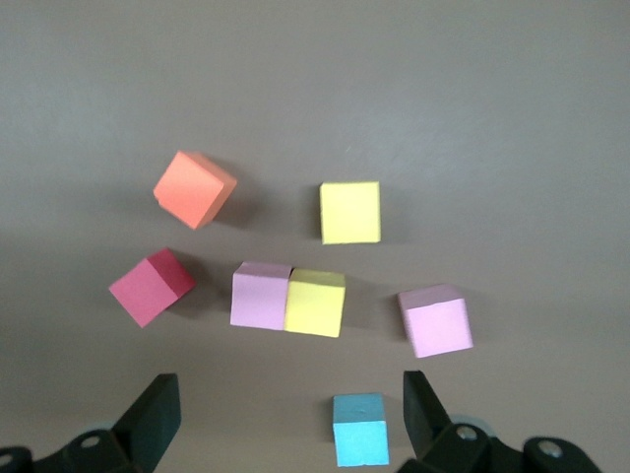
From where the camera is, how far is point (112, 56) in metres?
0.44

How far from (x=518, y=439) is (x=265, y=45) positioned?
0.58m

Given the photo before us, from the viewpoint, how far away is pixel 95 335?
49.9 centimetres

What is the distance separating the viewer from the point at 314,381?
49.4 centimetres

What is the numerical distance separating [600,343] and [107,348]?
0.63m

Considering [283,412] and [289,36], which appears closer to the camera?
[289,36]

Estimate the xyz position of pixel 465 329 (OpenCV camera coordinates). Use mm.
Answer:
(159, 98, 408)

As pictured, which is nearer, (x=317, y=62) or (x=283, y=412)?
(x=317, y=62)

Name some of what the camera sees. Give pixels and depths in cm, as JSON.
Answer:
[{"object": "light blue block", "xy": [359, 429], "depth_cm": 43.8}]

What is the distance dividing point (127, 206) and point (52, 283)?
14.8cm

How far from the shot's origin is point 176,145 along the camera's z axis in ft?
1.48

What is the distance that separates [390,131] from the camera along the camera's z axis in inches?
17.14

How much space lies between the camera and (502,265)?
1.491 feet

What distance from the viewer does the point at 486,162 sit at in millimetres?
435

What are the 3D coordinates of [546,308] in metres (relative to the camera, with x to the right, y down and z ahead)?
(0.280, 0.086, 0.461)

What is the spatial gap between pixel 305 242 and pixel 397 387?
8.73 inches

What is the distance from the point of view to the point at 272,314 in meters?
0.41

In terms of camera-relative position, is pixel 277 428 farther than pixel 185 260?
Yes
